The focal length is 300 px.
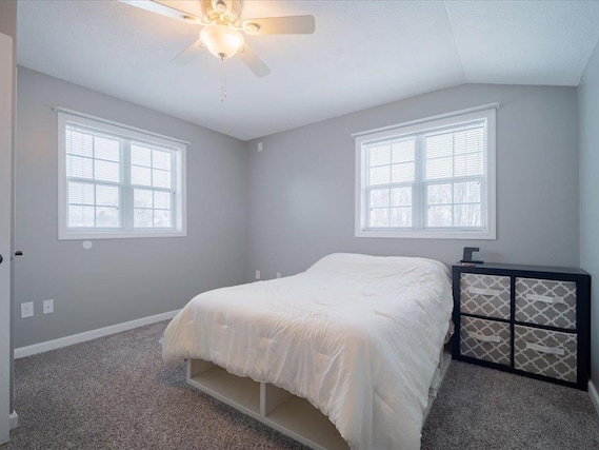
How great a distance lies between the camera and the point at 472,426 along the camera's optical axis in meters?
1.72

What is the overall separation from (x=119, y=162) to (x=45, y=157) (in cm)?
68

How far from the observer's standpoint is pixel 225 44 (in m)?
1.71

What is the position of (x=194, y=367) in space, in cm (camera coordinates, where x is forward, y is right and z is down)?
(207, -75, 100)

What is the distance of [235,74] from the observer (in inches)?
105

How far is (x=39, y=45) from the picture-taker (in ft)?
7.15

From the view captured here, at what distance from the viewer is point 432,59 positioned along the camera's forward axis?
98.3 inches

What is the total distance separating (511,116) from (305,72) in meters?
1.86

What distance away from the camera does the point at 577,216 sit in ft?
8.10

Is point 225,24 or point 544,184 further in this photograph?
point 544,184

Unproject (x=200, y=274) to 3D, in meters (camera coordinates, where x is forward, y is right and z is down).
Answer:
(3.97, -1.34, 0.67)

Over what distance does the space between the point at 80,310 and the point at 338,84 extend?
3338 millimetres

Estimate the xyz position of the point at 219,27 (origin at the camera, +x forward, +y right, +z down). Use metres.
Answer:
(1.65, -0.45, -1.10)

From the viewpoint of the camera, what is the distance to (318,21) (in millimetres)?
2010

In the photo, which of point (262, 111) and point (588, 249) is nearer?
point (588, 249)

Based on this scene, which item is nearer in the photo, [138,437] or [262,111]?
[138,437]

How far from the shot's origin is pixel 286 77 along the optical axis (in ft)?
9.01

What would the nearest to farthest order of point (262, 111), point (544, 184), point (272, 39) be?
1. point (272, 39)
2. point (544, 184)
3. point (262, 111)

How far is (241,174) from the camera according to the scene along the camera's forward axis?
4585mm

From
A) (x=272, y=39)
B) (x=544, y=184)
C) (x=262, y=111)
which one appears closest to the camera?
(x=272, y=39)

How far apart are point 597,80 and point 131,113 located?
3941 mm

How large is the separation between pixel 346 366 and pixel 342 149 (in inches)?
113

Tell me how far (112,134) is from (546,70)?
393cm
